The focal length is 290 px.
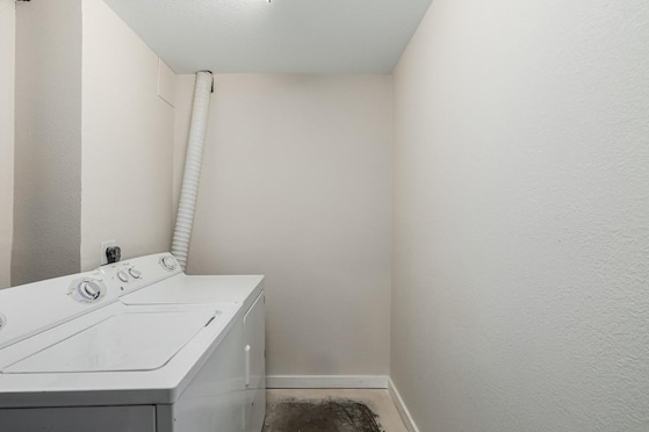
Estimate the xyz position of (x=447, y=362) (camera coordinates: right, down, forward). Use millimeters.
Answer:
(558, 670, 1323)

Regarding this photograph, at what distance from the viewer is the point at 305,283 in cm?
222

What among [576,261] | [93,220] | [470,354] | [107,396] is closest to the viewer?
[107,396]

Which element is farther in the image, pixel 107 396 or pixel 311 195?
pixel 311 195

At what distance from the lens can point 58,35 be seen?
131cm

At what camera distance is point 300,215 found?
87.4 inches

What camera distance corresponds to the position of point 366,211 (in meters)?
2.25

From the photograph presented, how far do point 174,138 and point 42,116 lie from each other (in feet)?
3.06

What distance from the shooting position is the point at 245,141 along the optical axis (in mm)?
2212

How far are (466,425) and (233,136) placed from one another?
220 centimetres

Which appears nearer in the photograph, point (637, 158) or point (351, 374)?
point (637, 158)

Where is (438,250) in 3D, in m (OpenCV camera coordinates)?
(0.55, 0.17, 1.43)

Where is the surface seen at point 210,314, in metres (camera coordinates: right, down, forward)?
(-0.43, 0.37, 1.05)

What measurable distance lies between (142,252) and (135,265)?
0.35 metres

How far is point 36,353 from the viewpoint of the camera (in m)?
0.73

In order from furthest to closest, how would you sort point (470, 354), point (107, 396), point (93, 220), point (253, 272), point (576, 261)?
point (253, 272) → point (93, 220) → point (470, 354) → point (576, 261) → point (107, 396)

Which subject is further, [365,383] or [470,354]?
[365,383]

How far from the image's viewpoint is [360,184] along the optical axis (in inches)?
88.5

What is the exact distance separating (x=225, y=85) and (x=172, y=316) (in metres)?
1.84

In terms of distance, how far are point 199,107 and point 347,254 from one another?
1572 millimetres

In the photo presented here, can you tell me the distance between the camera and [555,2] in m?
0.76

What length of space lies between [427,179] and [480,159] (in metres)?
0.48

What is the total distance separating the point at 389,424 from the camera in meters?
1.82
